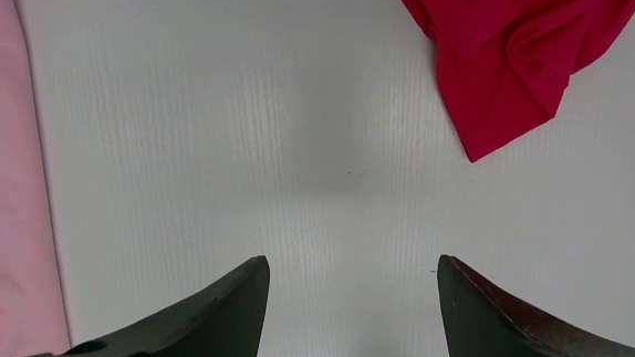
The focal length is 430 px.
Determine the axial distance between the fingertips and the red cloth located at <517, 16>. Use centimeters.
Approx. 20.5 cm.
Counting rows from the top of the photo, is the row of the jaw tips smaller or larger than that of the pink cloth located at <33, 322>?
Smaller.
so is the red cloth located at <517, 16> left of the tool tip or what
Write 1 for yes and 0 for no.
0
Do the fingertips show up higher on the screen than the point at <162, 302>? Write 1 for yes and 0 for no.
1.
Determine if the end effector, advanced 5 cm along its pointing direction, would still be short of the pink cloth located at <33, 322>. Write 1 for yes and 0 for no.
1
